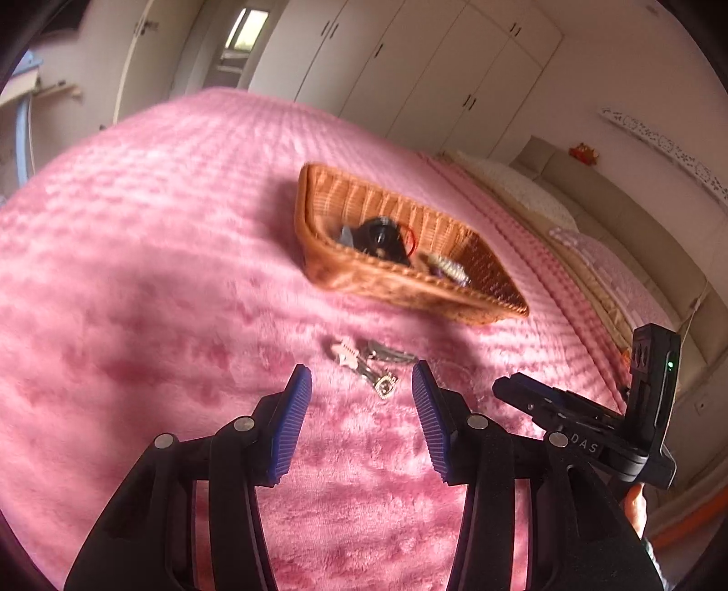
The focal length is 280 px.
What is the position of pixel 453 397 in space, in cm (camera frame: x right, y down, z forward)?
(3.1, 3.4, 9.0)

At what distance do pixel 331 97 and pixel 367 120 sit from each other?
0.334 metres

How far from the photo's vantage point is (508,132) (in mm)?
1962

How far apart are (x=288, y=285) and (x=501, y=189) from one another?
126.6 centimetres

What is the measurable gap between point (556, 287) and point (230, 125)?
38.29 inches

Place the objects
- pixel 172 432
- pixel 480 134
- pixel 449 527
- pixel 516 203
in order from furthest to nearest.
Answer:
pixel 480 134, pixel 516 203, pixel 449 527, pixel 172 432

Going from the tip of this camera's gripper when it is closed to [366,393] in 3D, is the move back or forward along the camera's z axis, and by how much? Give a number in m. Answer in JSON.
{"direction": "forward", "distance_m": 0.065}

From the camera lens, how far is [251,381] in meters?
0.159

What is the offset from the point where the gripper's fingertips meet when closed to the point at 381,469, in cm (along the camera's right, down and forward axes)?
(1.1, 7.2, 2.4)

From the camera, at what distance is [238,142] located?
419mm

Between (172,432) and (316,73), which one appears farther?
(316,73)

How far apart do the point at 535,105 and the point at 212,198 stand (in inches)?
105.59

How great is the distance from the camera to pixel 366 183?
343 millimetres

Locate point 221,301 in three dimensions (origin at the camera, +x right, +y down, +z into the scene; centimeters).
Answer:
(-10.6, 0.0, 18.9)

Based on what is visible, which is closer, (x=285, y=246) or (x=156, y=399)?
(x=156, y=399)

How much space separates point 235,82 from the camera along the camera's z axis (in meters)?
2.913

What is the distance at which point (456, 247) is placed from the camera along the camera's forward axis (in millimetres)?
421

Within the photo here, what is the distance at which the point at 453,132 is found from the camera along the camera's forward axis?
6.446 ft

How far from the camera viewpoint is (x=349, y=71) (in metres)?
1.484

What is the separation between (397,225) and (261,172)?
0.233 meters

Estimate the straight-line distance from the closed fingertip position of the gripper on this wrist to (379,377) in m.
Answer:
0.086

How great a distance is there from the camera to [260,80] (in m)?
1.382

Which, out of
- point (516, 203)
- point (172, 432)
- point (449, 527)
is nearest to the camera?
point (172, 432)

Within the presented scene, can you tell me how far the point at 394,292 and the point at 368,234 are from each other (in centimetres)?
6.0

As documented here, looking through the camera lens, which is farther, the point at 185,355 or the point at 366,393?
the point at 366,393

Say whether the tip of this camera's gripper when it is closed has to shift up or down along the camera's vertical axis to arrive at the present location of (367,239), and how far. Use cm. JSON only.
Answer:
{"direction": "up", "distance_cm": 9.3}

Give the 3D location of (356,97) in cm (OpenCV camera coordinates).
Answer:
(-5.5, -148.9, 165.1)
